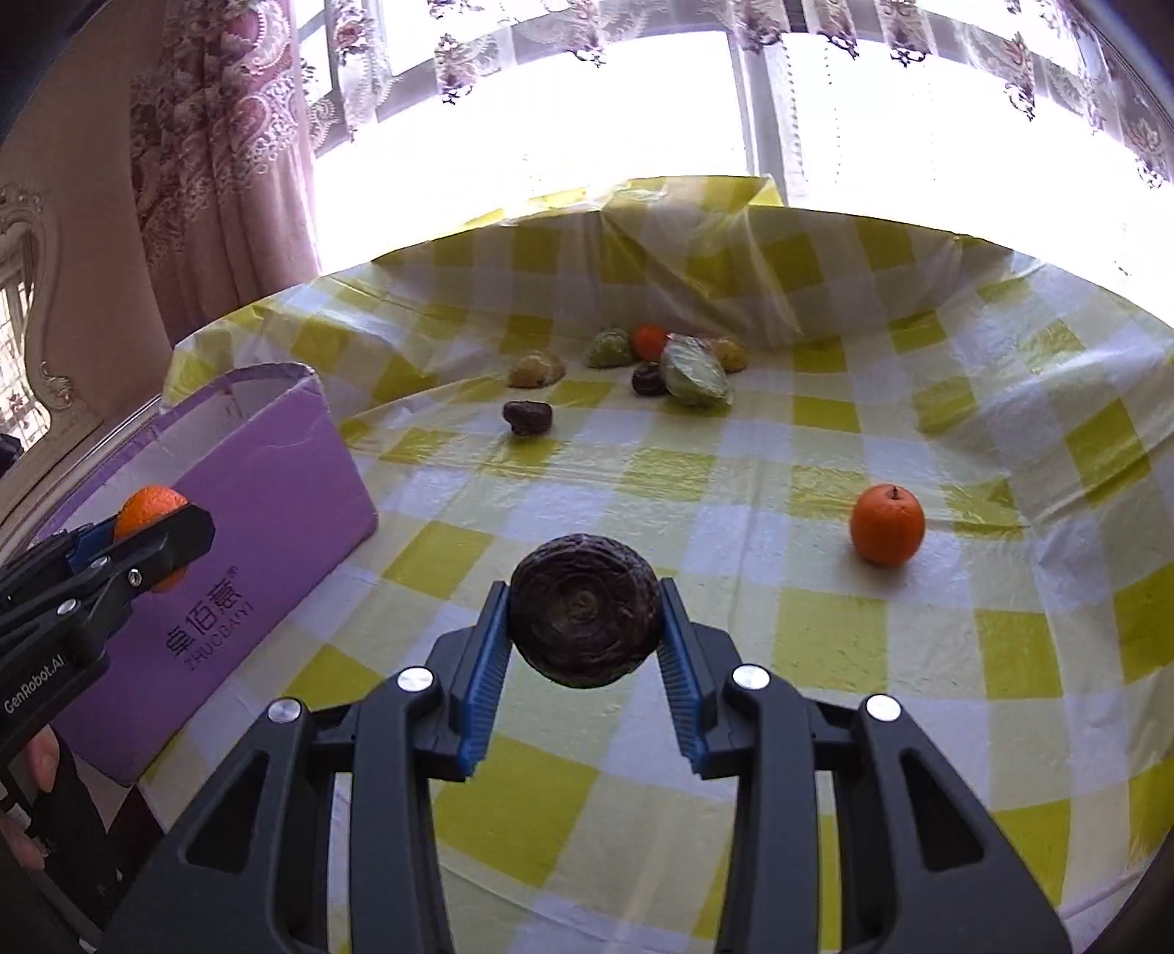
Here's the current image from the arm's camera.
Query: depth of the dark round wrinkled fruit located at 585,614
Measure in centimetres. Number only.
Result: 10.4
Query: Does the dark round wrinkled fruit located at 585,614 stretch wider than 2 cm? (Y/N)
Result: Y
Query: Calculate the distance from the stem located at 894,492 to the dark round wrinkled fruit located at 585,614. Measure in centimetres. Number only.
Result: 18.9
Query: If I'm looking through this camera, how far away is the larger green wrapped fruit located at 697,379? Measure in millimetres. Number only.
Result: 348
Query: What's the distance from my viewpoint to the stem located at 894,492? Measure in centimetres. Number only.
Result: 19.8
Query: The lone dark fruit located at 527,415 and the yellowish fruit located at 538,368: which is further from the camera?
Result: yellowish fruit
